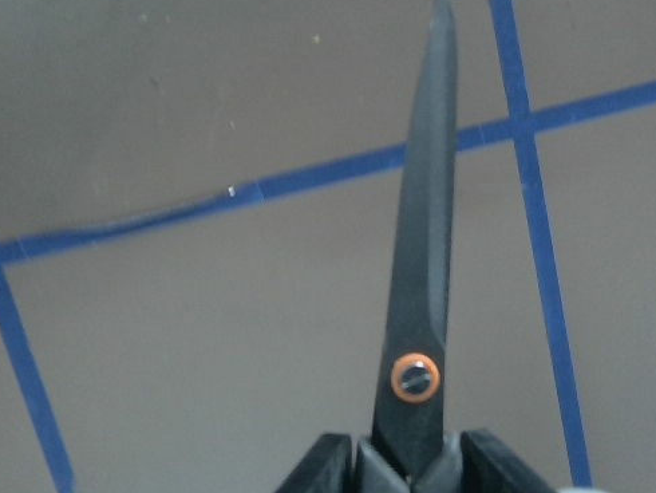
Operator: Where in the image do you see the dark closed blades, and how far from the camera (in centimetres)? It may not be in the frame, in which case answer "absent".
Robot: (421, 252), 14 cm
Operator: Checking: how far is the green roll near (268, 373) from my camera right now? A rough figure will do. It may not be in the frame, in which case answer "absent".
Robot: absent
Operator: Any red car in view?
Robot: no
